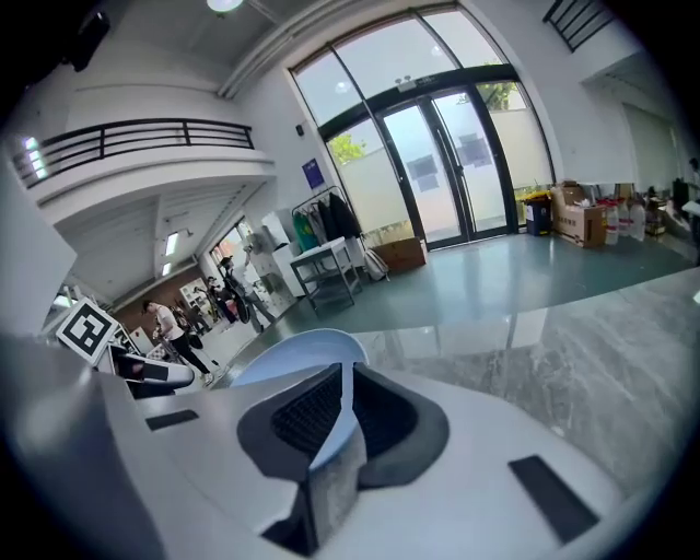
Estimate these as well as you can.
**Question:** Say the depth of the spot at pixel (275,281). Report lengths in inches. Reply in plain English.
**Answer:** The range from the camera to the spot at pixel (275,281) is 123.1 inches.

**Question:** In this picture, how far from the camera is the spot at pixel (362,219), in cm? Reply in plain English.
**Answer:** The spot at pixel (362,219) sits 267.6 centimetres from the camera.

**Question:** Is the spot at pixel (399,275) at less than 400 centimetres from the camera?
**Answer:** Yes

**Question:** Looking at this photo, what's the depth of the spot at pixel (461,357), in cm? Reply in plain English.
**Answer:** From the lens, the spot at pixel (461,357) is about 19.9 centimetres away.

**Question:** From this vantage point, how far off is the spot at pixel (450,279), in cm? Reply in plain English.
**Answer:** The spot at pixel (450,279) lies at roughly 160.1 centimetres from the camera.

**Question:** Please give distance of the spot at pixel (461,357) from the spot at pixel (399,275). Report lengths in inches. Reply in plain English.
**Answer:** The spot at pixel (461,357) and the spot at pixel (399,275) sit about 80.6 inches from each other.

